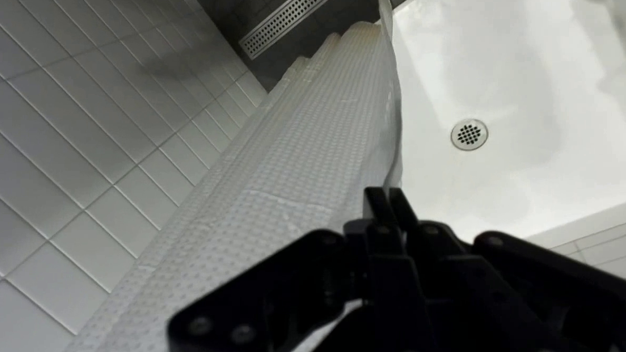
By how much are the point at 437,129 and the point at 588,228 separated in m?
0.615

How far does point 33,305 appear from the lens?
0.515 metres

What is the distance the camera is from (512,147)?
127.4cm

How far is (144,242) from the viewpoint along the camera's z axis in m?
0.696

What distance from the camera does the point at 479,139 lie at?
1282mm

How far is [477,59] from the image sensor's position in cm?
115.3

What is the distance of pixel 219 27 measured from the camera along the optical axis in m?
1.258

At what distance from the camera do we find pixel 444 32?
1132 mm

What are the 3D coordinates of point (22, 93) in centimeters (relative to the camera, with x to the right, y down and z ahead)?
(-46.8, -13.4, 62.7)

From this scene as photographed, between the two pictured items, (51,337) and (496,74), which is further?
(496,74)

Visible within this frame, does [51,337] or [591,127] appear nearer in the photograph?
[51,337]

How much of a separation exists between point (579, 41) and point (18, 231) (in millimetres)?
1353

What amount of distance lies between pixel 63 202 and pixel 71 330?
0.194 metres

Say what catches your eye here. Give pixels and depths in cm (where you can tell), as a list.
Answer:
- strip drain (289, 19): 120.0 cm
- shower curtain (295, 170)
- white shower floor (521, 90): 117.6 cm
- dark tiled floor (231, 11): 122.9 cm
- round drain (469, 134): 127.8 cm

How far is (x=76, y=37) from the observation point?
763 millimetres

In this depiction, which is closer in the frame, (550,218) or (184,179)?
(184,179)

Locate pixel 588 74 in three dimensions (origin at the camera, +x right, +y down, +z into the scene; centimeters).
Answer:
(80.0, -29.7, 111.7)

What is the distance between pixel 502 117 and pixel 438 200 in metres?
0.372
